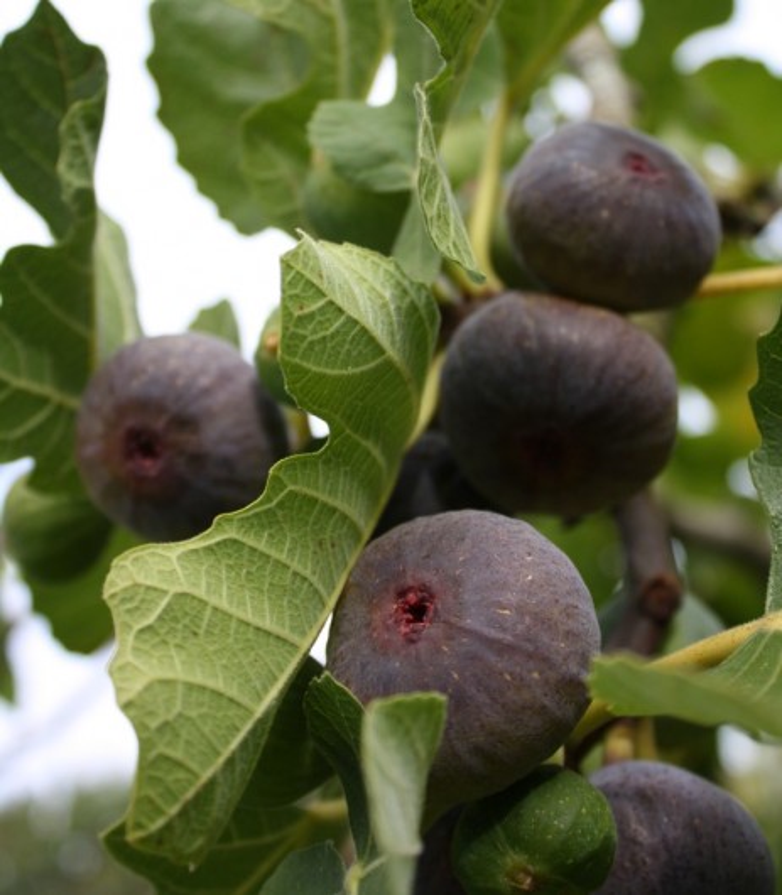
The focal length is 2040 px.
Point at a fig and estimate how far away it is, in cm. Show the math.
Position in the image: (472, 642)
Edge pixels: (404, 524), (536, 764)
Span in the image = √((536 - 404)² + (764 - 524)²) = 274 px
Real span ≈ 4.8 cm
Distance = focal length · real span / span in the image = 2040 · 4.8 / 274 = 35.7 cm
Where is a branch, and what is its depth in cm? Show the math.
Position in the image: (646, 578)
Edge pixels: (644, 654), (647, 490)
Span in the image = √((647 - 644)² + (654 - 490)²) = 164 px
Real span ≈ 4.0 cm
Distance = focal length · real span / span in the image = 2040 · 4.0 / 164 = 49.8 cm
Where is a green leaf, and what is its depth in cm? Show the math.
Position in the image: (267, 553)
Edge pixels: (141, 846), (394, 264)
Span in the image = √((394 - 141)² + (846 - 264)²) = 635 px
Real span ≈ 11.7 cm
Distance = focal length · real span / span in the image = 2040 · 11.7 / 635 = 37.6 cm
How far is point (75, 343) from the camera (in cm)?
49.2
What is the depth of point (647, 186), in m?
0.444
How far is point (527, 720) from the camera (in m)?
0.355
